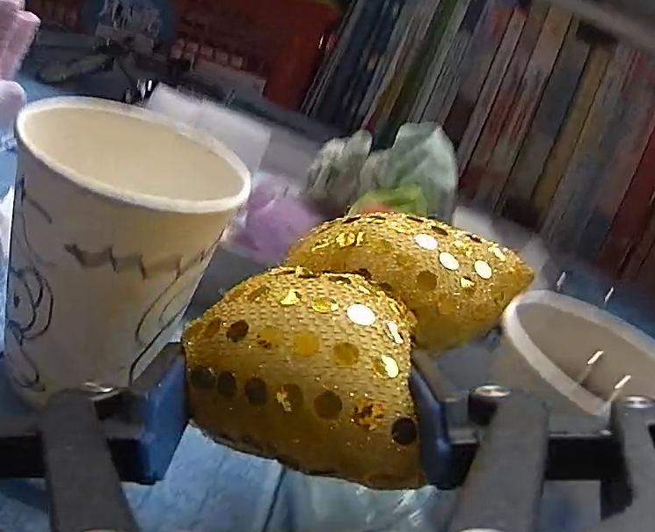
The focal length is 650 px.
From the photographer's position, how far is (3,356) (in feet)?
0.69

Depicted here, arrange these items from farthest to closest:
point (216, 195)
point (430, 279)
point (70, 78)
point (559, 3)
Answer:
1. point (559, 3)
2. point (70, 78)
3. point (216, 195)
4. point (430, 279)

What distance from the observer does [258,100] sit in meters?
0.59

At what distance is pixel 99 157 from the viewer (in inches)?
8.48

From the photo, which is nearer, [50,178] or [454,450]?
[454,450]

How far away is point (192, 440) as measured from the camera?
0.22 meters

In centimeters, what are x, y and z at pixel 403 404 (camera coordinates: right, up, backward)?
(1.4, -2.5, -11.7)

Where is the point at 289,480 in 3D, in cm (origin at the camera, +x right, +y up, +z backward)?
(-1.3, -7.5, -22.1)

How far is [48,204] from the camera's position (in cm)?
16.5

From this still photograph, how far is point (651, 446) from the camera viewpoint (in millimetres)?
77

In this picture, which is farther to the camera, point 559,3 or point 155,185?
point 559,3

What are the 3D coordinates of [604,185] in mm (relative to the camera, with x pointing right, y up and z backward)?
(289, 79, -637)

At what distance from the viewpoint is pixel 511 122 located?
630 millimetres

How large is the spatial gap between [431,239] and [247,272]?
133 mm

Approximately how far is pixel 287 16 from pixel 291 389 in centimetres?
51.4

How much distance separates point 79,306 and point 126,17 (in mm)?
498

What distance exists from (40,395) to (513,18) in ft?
1.82

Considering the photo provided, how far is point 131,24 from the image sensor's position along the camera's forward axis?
1.934 ft

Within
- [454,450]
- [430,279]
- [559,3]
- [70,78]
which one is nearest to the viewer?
[454,450]

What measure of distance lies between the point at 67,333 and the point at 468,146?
0.53m

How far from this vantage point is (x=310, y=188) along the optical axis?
1.238 ft

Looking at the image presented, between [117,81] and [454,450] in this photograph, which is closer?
[454,450]
